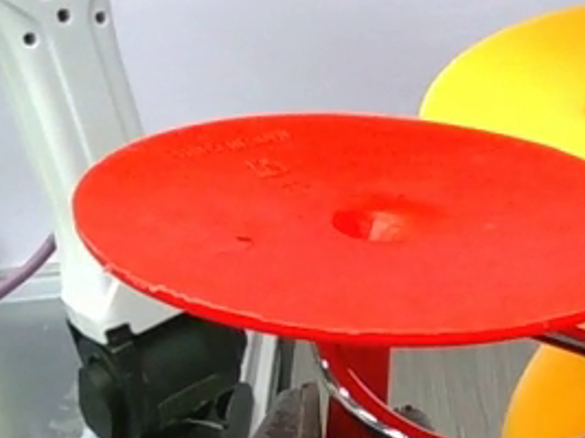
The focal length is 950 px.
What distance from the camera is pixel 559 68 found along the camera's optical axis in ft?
0.660

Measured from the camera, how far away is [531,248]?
11.1 cm

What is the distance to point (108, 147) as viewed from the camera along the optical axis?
465 millimetres

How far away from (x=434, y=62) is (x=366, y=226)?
67.6cm

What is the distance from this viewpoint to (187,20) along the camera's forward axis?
2.546 feet

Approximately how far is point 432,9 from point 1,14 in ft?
1.341

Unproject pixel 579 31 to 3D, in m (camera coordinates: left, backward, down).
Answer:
(-0.063, -0.207, -0.041)

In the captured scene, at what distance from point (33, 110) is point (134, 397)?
0.507 ft

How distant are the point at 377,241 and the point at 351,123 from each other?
3.7 centimetres

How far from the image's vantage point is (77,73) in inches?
17.73

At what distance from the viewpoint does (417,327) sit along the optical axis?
0.317 ft

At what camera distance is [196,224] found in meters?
0.117

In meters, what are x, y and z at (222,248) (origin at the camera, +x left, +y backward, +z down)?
(0.008, -0.111, 0.004)

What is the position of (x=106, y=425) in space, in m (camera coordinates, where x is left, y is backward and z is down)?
(0.100, -0.518, 0.114)

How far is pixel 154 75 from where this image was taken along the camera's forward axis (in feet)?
2.619

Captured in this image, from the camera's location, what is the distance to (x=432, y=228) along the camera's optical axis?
0.383ft
